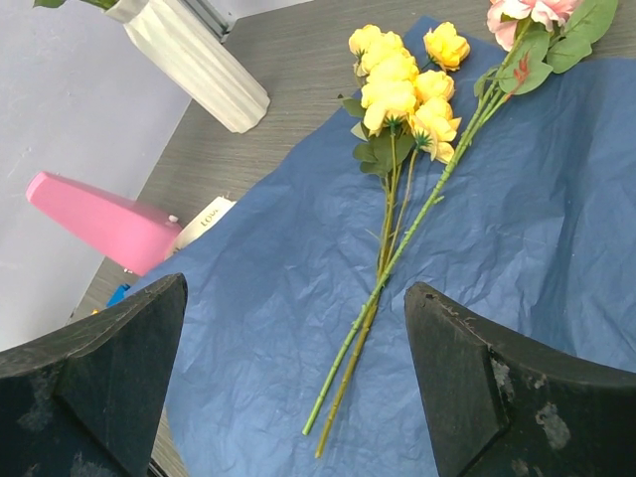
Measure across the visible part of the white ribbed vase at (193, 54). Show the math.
Real span ≈ 7.9 cm
Edges: (171, 78), (213, 35)
Span in the image = √((213 − 171)² + (78 − 35)²) = 60 px
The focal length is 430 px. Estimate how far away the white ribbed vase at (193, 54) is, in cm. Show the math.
Depth = focal length × real span ÷ span in the image = 430 × 7.9 ÷ 60 = 56.6 cm
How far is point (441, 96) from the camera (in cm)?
43.2
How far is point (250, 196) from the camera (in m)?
0.576
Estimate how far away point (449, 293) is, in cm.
35.9
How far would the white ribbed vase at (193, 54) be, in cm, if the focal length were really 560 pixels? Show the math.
Depth = focal length × real span ÷ span in the image = 560 × 7.9 ÷ 60 = 73.7 cm
